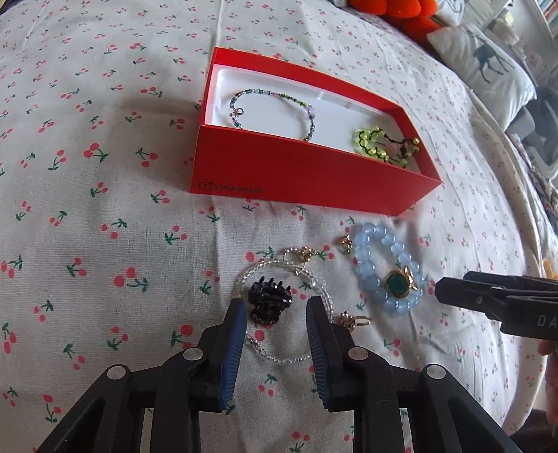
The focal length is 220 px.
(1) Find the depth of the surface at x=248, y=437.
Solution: Approximately 10.1 centimetres.
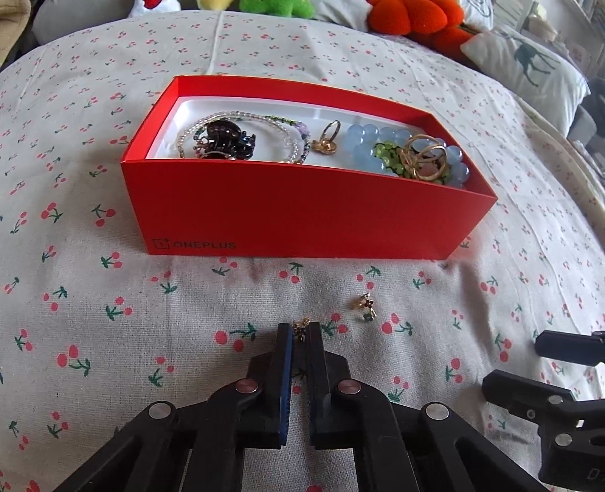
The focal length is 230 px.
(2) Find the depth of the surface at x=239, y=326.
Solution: Approximately 11.4 centimetres.
